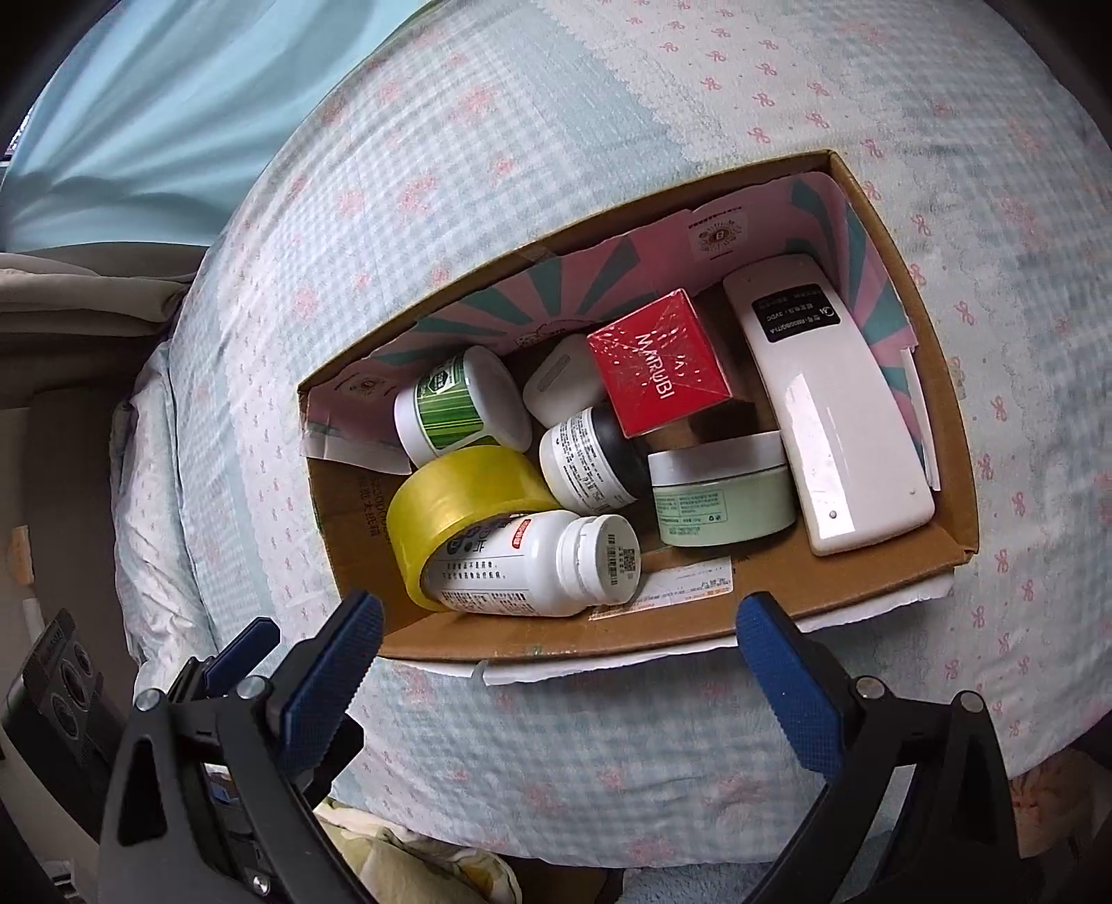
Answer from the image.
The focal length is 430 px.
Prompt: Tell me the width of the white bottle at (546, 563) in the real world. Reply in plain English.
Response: I'd say 5 centimetres.

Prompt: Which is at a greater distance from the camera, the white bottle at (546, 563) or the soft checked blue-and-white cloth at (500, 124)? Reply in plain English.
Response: The soft checked blue-and-white cloth is further.

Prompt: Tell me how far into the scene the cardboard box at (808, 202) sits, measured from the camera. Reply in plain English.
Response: About 13 centimetres from the camera.

